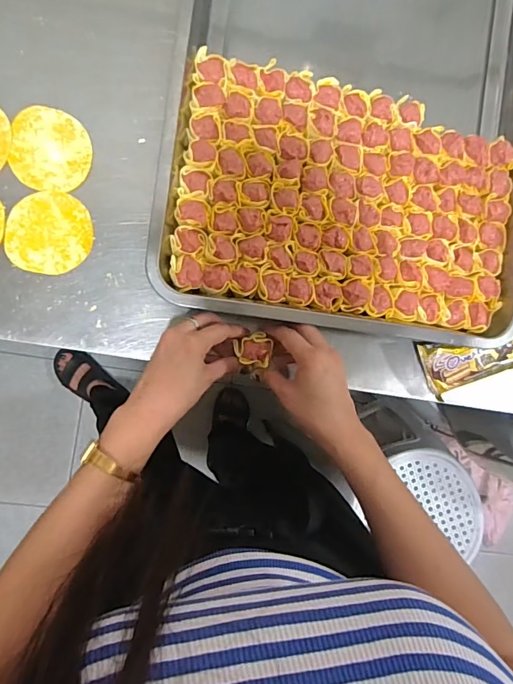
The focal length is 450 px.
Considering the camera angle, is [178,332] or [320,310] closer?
[178,332]

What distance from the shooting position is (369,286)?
1.561 ft

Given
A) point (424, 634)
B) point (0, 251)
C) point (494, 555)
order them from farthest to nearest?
1. point (494, 555)
2. point (0, 251)
3. point (424, 634)

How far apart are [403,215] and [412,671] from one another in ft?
1.358

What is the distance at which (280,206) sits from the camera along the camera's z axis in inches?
18.07

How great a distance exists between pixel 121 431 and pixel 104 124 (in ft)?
1.042

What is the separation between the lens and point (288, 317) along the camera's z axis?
17.76 inches

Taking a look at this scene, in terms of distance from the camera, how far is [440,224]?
1.571 feet

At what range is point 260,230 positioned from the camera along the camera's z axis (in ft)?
1.499

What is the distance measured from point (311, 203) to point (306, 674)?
395 millimetres

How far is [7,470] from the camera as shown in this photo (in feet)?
3.915

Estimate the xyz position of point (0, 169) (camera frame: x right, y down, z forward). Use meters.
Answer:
(-0.258, -0.173, 0.452)

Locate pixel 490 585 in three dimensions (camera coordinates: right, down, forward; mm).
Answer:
(711, 738, 1350)

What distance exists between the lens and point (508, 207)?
0.492 meters

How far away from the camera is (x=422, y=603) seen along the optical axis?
222 mm

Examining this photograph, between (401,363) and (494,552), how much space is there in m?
1.192

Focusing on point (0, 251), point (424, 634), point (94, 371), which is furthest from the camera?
point (94, 371)

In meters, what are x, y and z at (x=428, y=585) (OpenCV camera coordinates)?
(0.138, 0.195, 0.358)

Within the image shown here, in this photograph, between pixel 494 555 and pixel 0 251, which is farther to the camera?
pixel 494 555

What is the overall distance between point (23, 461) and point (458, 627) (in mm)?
1236

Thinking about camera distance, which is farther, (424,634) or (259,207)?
(259,207)

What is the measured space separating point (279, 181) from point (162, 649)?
40.7cm

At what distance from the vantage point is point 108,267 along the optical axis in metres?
0.464
